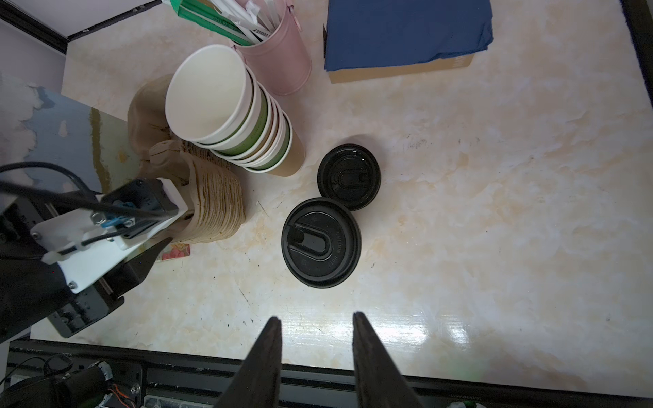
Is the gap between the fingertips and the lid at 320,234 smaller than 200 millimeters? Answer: Yes
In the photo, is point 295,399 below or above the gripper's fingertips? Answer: Below
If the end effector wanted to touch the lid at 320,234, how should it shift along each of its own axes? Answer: 1 millimeter to the right, 51 millimeters down, 133 millimeters forward
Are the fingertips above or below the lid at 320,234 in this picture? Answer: Below
